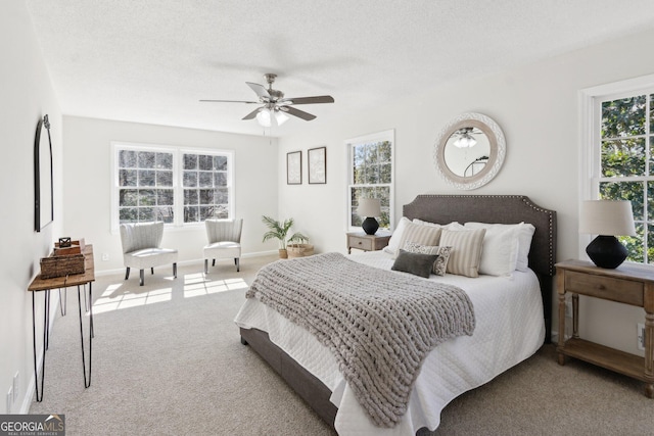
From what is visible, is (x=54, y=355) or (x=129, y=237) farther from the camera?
(x=129, y=237)

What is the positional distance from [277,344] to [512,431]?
5.02ft

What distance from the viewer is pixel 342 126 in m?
5.38

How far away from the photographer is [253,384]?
238 cm

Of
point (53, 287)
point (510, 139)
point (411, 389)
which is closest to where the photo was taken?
point (411, 389)

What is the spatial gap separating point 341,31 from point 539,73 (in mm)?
1922

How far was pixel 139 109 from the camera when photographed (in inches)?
188

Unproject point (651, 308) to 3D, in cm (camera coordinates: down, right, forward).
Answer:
(58, 209, 216)

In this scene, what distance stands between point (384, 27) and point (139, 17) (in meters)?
1.75

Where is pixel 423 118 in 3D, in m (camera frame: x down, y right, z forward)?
(-1.21, 1.18, 4.12)

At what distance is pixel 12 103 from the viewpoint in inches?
74.5

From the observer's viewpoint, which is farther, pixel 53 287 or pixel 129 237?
pixel 129 237

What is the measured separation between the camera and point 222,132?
21.2 feet

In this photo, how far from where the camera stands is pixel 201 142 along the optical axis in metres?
6.28

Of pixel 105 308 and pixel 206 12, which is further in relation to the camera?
pixel 105 308

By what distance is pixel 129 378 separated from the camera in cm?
246

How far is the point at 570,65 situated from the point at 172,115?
5.00 m

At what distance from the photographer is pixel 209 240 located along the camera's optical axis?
588cm

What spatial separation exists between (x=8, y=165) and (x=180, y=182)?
4.43 metres

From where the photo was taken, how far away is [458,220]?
3646mm

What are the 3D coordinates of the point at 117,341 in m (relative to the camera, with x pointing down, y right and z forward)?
(1.12, -1.91, 3.05)

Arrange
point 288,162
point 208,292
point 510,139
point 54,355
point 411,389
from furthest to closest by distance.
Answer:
point 288,162, point 208,292, point 510,139, point 54,355, point 411,389

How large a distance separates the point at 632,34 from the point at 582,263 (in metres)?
1.80
